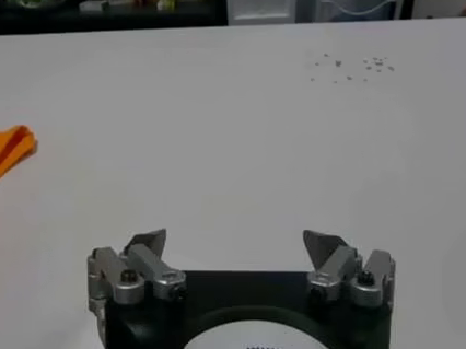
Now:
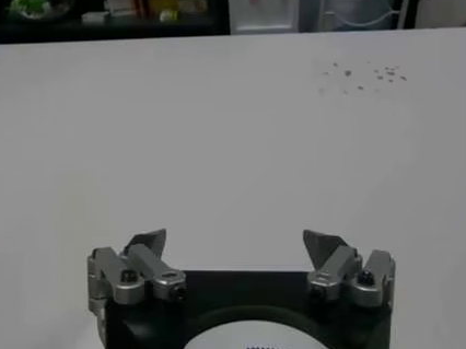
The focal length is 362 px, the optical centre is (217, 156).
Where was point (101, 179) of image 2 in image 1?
[101, 166]
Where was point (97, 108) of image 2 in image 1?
[97, 99]
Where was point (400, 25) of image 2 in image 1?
[397, 14]
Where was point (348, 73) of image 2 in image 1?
[339, 64]
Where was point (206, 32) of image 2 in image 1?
[203, 21]
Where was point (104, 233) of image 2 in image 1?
[104, 216]
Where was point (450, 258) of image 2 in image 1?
[424, 237]
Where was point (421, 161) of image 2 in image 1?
[403, 148]
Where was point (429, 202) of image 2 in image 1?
[408, 187]
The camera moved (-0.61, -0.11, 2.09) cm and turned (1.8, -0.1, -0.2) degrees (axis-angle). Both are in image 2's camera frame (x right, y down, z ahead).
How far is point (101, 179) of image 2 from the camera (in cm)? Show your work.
In image 1: (101, 166)
Lens distortion: small
Corrected for the turn = (101, 166) rotated by (-1.8, 0.1, 0.2) degrees = (101, 177)
Disparity in y = 177 − 179 = -2 px, too small to triangulate
Depth by eye ≈ 37.7 cm
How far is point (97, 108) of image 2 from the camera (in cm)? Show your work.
In image 1: (97, 99)
Lens distortion: small
Corrected for the turn = (97, 99) rotated by (-1.8, 0.1, 0.2) degrees = (98, 110)
Disparity in y = 110 − 108 = 2 px, too small to triangulate
Depth by eye ≈ 48.9 cm
